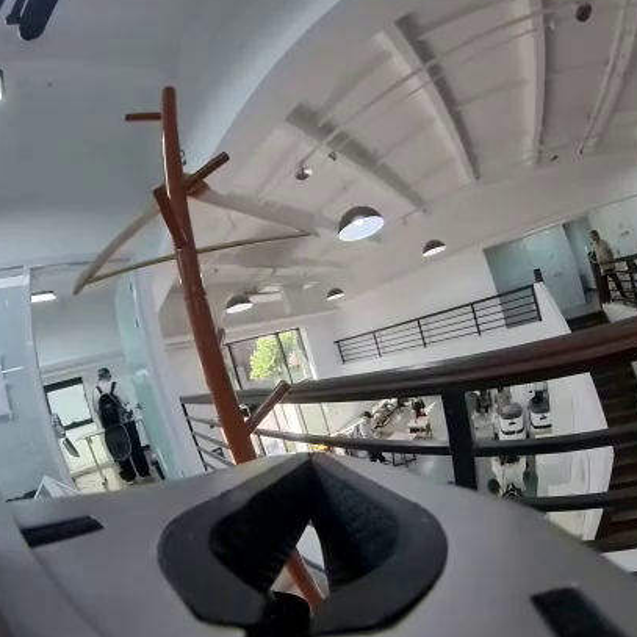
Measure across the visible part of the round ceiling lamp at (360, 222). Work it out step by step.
Physical size: about 46.4 cm
Opposite edges: (338, 233), (379, 213)
Size in pixels = sqrt((379 - 338)^2 + (233 - 213)^2) = 46 px
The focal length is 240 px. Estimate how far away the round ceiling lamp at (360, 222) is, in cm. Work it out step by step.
Distance = focal length * physical size / size in pixels = 240 * 46.4 / 46 = 242.1 cm
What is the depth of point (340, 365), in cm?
737.4
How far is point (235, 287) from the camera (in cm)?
530.7
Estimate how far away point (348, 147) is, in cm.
282.7
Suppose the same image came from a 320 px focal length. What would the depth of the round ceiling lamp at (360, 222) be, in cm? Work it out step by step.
Distance = focal length * physical size / size in pixels = 320 * 46.4 / 46 = 322.8 cm
